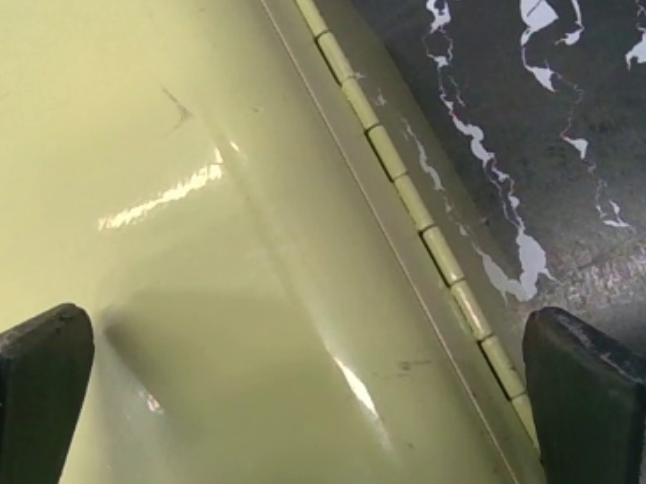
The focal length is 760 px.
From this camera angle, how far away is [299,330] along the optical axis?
0.462ft

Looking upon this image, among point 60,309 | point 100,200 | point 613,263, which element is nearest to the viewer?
point 60,309

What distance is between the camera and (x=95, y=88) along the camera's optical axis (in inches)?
6.40

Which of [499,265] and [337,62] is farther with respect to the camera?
[499,265]

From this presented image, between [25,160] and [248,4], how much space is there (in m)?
0.062

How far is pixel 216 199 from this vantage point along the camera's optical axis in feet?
0.488

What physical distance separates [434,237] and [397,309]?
0.092 feet

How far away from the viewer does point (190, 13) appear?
0.502ft

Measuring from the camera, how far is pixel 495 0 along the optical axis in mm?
332

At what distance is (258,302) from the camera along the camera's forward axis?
5.69 inches

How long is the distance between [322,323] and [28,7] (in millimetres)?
99

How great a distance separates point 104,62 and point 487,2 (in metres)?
0.220

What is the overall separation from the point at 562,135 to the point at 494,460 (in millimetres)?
211

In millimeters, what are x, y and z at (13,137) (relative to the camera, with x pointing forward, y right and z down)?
(173, -70, -24)

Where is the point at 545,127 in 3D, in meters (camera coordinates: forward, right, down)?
(0.320, 0.094, -0.049)

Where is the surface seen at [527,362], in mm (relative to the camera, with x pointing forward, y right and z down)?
(145, 39, 23)

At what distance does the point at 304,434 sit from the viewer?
140mm

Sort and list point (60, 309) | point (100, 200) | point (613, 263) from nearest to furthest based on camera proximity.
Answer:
1. point (60, 309)
2. point (100, 200)
3. point (613, 263)

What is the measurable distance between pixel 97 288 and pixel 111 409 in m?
0.025

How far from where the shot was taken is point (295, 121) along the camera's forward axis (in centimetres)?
14.8

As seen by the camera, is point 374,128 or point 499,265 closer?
point 374,128

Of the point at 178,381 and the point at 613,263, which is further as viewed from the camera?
the point at 613,263

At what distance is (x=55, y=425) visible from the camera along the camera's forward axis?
0.133 meters
